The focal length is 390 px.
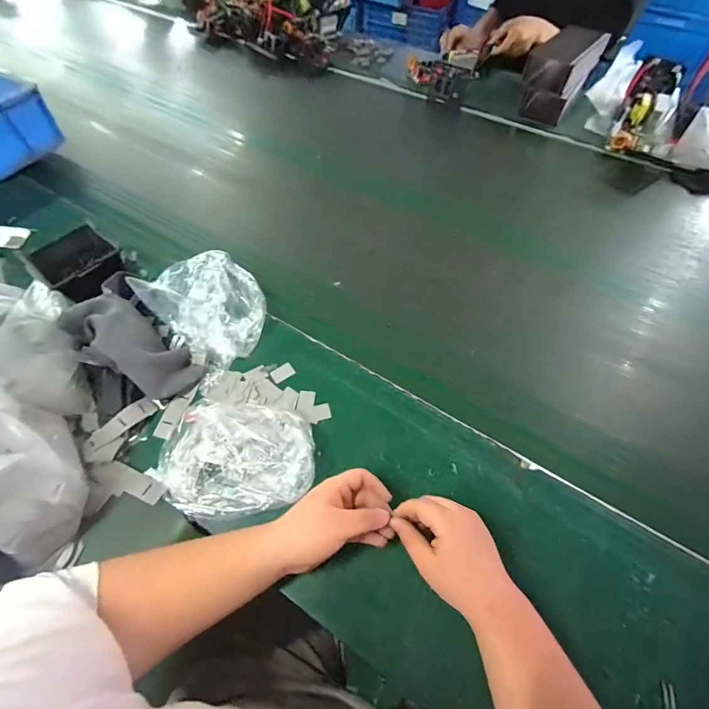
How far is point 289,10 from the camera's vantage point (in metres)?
1.174

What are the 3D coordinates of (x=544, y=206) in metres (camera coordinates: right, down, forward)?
(0.530, -0.411, 1.073)

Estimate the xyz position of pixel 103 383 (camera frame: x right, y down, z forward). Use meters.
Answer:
(-0.348, 0.040, 0.534)

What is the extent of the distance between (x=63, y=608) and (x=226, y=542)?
0.139 meters

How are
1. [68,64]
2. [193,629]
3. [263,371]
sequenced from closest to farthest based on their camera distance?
[193,629], [263,371], [68,64]

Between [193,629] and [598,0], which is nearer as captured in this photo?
[193,629]

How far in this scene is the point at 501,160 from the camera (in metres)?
1.075

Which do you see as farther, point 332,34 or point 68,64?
point 68,64

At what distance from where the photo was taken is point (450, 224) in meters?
1.218

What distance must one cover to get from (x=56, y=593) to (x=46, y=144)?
95.3 centimetres

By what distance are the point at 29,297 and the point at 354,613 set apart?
645 millimetres

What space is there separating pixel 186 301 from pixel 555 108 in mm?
986

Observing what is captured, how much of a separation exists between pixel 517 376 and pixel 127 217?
1.175m

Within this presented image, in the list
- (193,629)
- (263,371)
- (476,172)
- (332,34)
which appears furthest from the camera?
(332,34)

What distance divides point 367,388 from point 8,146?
2.984 ft

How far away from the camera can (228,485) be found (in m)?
0.477

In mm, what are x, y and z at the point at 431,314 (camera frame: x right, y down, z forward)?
(269, -142, 1350)

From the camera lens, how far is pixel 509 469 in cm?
49.2

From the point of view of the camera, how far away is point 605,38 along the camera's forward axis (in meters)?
0.959

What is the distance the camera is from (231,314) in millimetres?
552

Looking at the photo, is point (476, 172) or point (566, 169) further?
point (476, 172)

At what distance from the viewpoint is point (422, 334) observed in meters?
1.377

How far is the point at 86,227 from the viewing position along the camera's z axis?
0.671m
